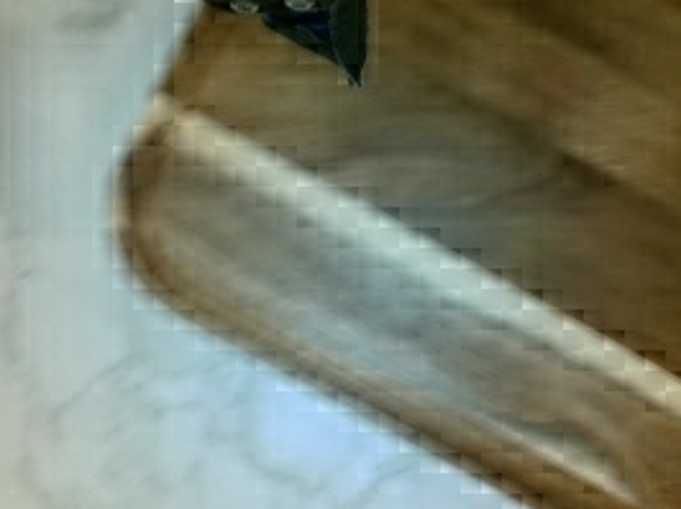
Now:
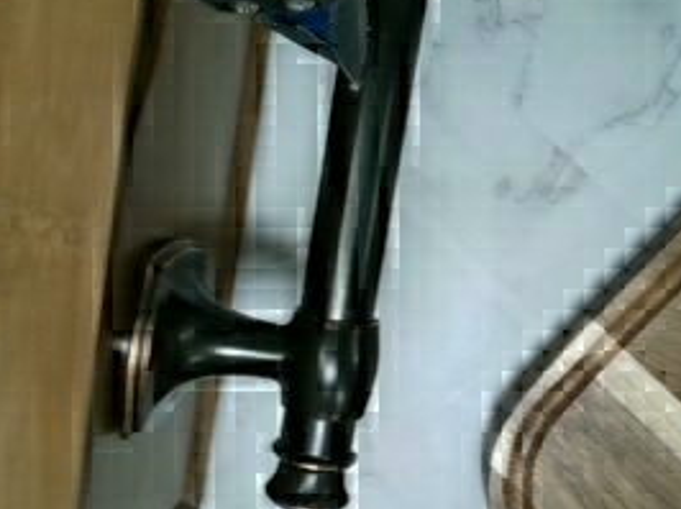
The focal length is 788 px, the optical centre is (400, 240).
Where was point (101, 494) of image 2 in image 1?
out of view
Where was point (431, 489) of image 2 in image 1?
[86, 271]
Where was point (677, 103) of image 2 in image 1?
out of view
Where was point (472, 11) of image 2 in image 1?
out of view
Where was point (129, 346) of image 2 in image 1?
out of view
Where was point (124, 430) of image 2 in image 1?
out of view
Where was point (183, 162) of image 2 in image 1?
out of view
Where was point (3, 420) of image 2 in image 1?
out of view
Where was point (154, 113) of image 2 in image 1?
out of view
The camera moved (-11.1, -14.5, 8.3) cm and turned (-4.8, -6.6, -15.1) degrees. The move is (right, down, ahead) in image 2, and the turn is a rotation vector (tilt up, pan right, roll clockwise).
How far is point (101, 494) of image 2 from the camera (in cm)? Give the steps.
Match in image 1: out of view, so can't triangulate
Depth ≈ 19.5 cm
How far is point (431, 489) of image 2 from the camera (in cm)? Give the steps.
Match in image 1: (86, 271)
Lens distortion: small
Without the rotation = (86, 271) rotated by (4.8, 6.6, 15.1) degrees = (196, 137)
Disparity in y = 137 - 489 = -352 px
Pixels from centre = 137 - 240 = -103 px
Depth = (focal length × move down - pixels from centre × move ahead) / disparity = (788 × (-14.5) - (-103) × 8.3) / (-352) = (-11426 - (-854.9)) / (-352) = -10571.1 / (-352) = 30.0 cm
